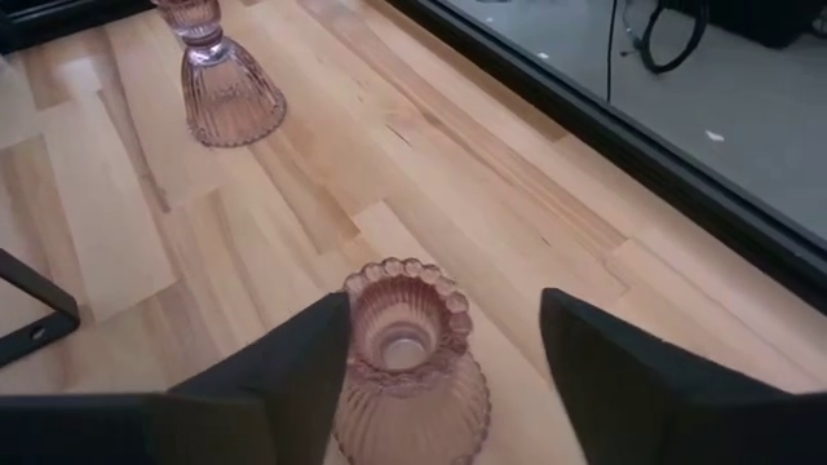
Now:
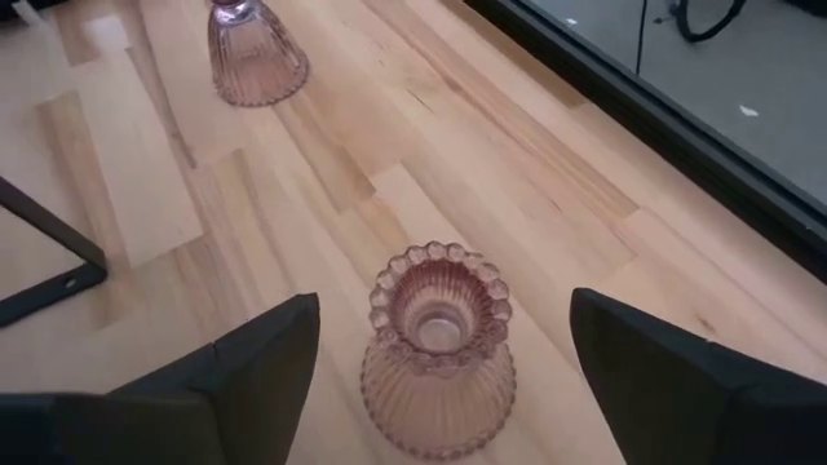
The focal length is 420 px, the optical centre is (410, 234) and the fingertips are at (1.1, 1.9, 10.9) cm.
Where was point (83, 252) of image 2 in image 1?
[53, 301]
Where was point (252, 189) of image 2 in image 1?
[228, 232]
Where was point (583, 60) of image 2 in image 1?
[560, 92]
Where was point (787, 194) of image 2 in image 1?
[769, 219]
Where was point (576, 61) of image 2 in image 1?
[554, 94]
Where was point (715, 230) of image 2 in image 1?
[705, 258]
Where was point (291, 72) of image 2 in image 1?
[268, 112]
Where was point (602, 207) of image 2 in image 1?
[590, 239]
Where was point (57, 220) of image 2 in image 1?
[28, 269]
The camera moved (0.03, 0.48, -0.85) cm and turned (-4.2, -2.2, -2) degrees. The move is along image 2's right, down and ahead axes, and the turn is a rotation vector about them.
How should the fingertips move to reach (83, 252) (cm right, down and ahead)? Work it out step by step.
Match in image 1: (53, 301)
Lens distortion: small
Without the rotation = (53, 301) rotated by (4.2, 2.2, 2) degrees = (81, 256)
Parallax in y = 256 − 252 = 4 px, too small to triangulate
Depth ≈ 22.0 cm
Right of the camera ≈ -17.4 cm
Down from the camera ≈ 1.0 cm
From the fingertips = (right, down, depth) − fingertips = (-17.4, 1.0, 22.0) − (1.1, 1.9, 10.9) = (-18.5, -0.9, 11.1) cm
Between the fingers? no
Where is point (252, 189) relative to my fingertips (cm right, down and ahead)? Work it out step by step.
Match in image 1: (228, 232)
Lens distortion: small
Without the rotation = (228, 232) rotated by (4.2, 2.2, 2) degrees = (247, 195)
Parallax in y = 195 − 189 = 6 px, too small to triangulate
Depth ≈ 25.3 cm
Right of the camera = (x − centre x) × depth / focal length = (252 − 410) × 25.3 / 420 = -9.5 cm
Down from the camera = (y − centre y) × depth / focal length = (189 − 234) × 25.3 / 420 = -2.7 cm
From the fingertips = (right, down, depth) − fingertips = (-9.5, -2.7, 25.3) − (1.1, 1.9, 10.9) = (-10.6, -4.6, 14.4) cm
Between the fingers? no
